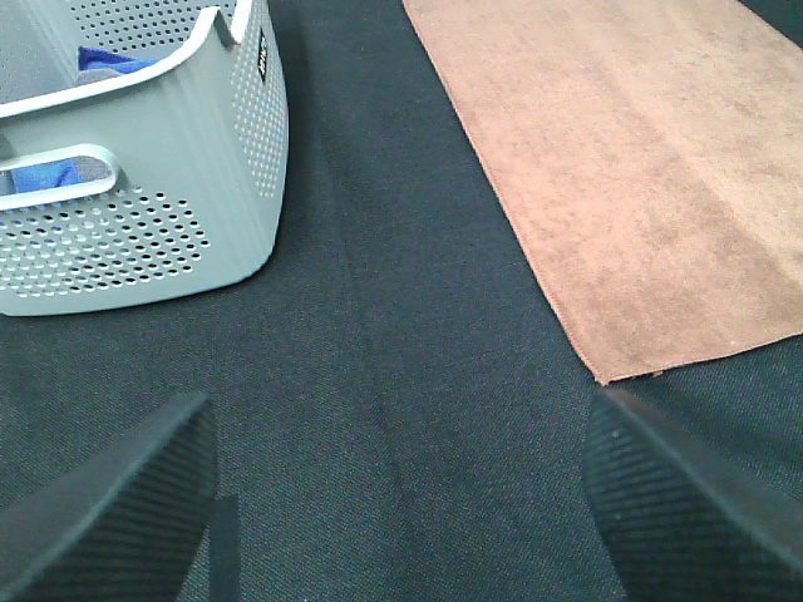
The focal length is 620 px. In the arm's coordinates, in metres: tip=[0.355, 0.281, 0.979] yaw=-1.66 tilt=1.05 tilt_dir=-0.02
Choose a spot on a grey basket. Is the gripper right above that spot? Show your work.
Grey basket: pixel (182, 137)
Spot straight below the gripper: below the image
Gap right in the image ~ -0.138 m
Gap up in the image ~ 0.240 m
Image right, in the arm's axes = (cos(yaw), sin(yaw)) = (cos(-1.66), sin(-1.66)) = (-0.089, -0.996)
Image up, in the arm's axes = (-sin(yaw), cos(yaw)) = (0.996, -0.089)
Move = gap right * image right + gap up * image up = -0.138 * (-0.089, -0.996) + 0.240 * (0.996, -0.089) = (0.251, 0.116) m
Goal = tip + move = (0.355, 0.281) + (0.251, 0.116) = (0.606, 0.397) m
Length of the move = sqrt(0.251**2 + 0.116**2) = 0.277 m
Lined up (within 0.02 m)? 0.277 >= 0.02, so no
